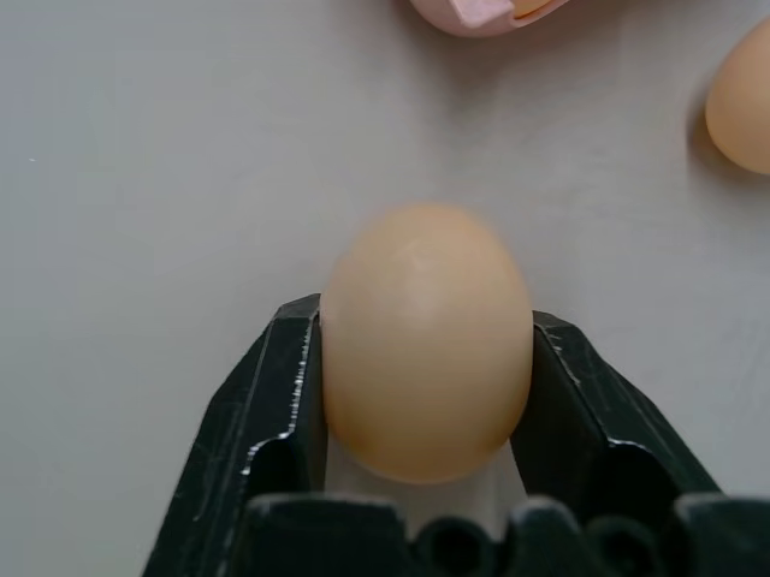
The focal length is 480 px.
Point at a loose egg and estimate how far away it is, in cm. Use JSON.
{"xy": [424, 326], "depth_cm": 7.0}
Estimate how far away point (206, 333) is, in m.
0.092
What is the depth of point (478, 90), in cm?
11.9
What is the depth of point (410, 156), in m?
0.113
